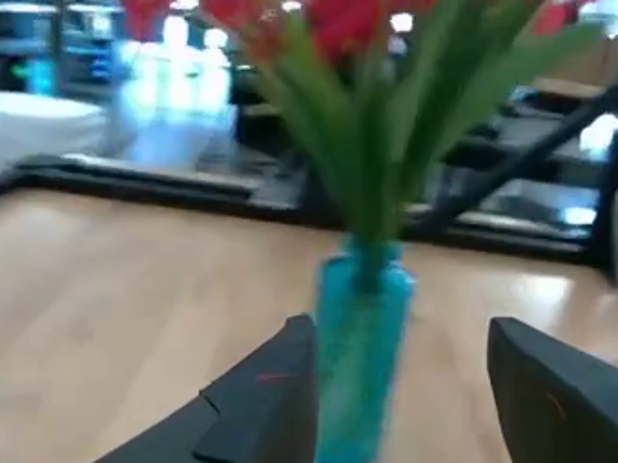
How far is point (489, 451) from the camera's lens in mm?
367

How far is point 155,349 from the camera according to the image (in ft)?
1.44

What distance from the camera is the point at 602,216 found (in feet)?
2.41

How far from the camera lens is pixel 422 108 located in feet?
0.96

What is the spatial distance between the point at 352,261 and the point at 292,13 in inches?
5.14

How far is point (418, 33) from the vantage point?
279mm

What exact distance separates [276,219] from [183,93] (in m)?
5.08

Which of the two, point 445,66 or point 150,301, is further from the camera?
point 150,301

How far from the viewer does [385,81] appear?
0.28m

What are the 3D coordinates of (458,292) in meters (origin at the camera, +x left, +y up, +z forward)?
(-0.156, -0.063, 0.603)

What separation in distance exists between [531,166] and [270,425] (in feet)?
2.34

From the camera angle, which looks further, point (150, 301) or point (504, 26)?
point (150, 301)

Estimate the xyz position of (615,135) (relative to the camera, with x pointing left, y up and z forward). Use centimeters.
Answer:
(-37.8, 11.8, 70.6)

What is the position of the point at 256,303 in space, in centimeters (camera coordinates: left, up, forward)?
(4.6, -6.4, 52.6)

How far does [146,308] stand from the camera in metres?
0.49

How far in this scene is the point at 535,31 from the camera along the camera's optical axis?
0.930ft

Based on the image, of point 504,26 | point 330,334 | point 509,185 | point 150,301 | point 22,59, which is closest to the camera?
point 504,26

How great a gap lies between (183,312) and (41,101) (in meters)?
2.42

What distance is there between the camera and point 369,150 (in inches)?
11.49

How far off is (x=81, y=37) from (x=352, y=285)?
572.2cm

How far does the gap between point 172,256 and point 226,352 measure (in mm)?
189

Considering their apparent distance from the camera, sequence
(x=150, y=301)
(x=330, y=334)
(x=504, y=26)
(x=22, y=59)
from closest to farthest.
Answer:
1. (x=504, y=26)
2. (x=330, y=334)
3. (x=150, y=301)
4. (x=22, y=59)

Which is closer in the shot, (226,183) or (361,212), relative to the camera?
(361,212)
